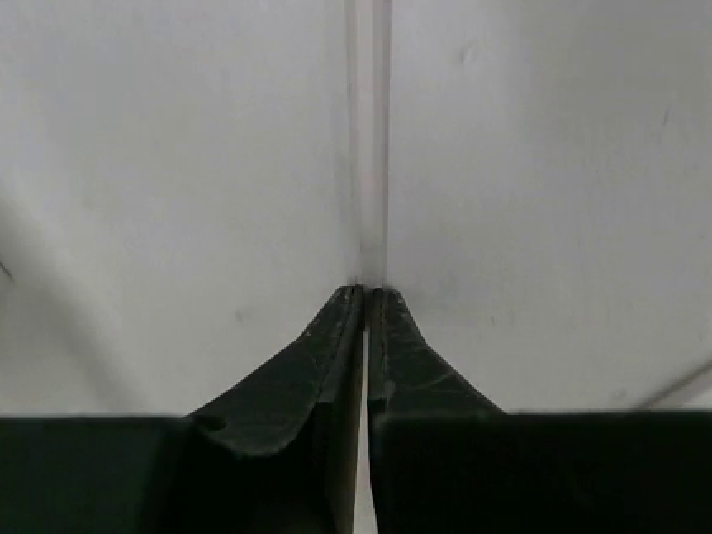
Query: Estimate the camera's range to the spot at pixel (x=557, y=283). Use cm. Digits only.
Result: 14.0
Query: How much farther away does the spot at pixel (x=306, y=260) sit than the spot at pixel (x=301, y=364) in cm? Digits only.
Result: 5.0
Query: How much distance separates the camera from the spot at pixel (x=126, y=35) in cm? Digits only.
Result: 12.9
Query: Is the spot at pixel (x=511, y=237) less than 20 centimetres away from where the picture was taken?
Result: Yes.
